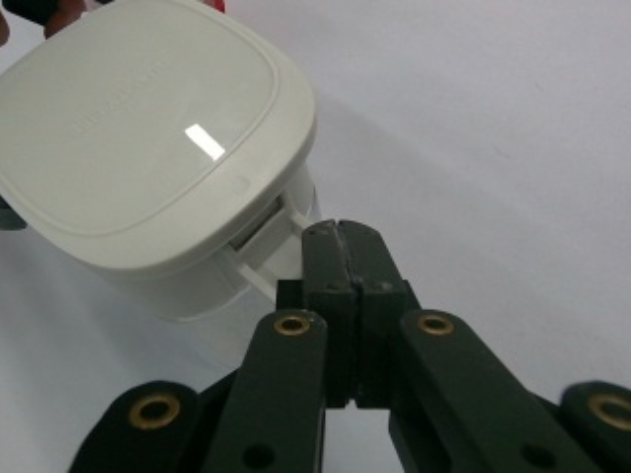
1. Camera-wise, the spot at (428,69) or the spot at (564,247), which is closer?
spot at (564,247)
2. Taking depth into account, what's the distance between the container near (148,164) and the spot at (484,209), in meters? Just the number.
0.16
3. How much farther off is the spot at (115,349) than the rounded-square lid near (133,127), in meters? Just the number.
0.09
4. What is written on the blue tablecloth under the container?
The surface under the container isn't blue; it is a plain whitish colour with no writing visible.
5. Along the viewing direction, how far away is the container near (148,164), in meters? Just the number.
0.11
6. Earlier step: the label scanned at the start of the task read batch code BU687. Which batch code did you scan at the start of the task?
Batch code BU687
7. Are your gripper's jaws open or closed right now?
The gripper's jaws are closed, with their tips pressed together.
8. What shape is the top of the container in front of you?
A square with rounded corners
